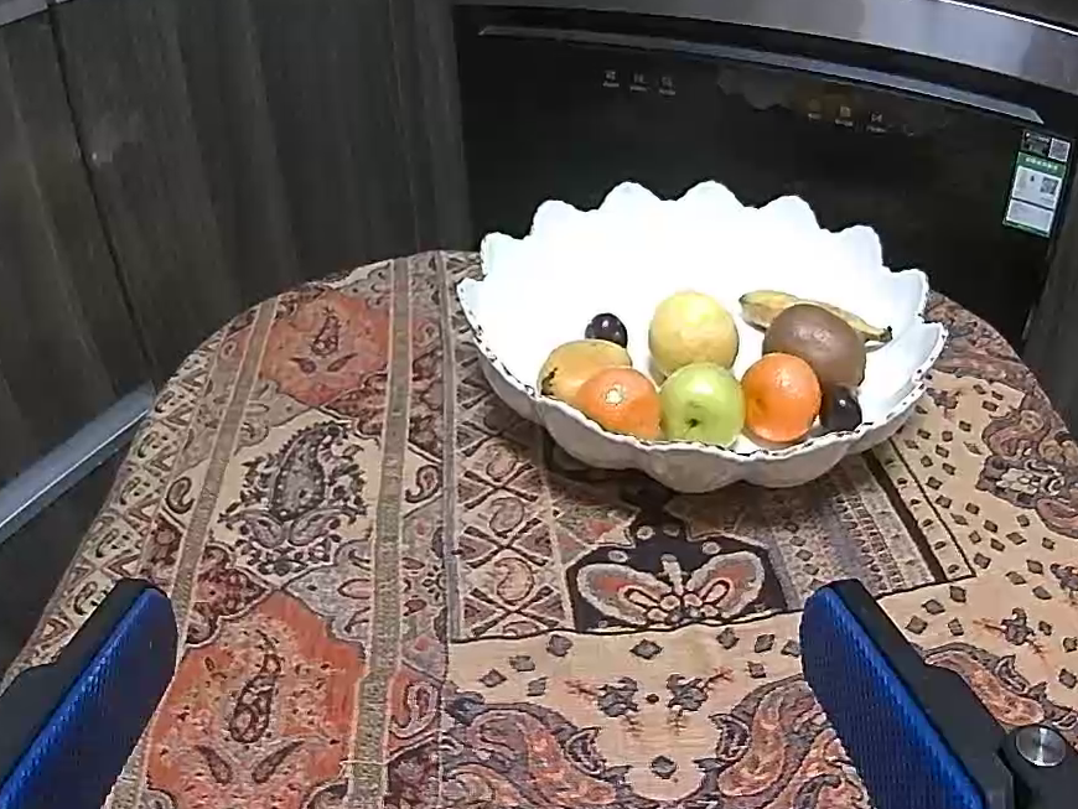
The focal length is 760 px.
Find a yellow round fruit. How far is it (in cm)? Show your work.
Location: (693, 328)
Edge pixels: (648, 336), (736, 326)
Apparent size = √((736 - 648)² + (336 - 326)²) = 89 px
Physical size ≈ 5.2 cm
Depth = focal length × physical size / apparent size = 760 × 5.2 / 89 = 44.4 cm
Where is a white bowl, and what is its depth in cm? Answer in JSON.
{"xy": [617, 257], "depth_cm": 52.4}
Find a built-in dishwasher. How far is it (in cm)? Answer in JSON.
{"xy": [913, 117], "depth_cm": 52.0}
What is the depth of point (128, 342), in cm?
55.4
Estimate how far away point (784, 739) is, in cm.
26.3
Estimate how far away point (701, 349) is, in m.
0.413
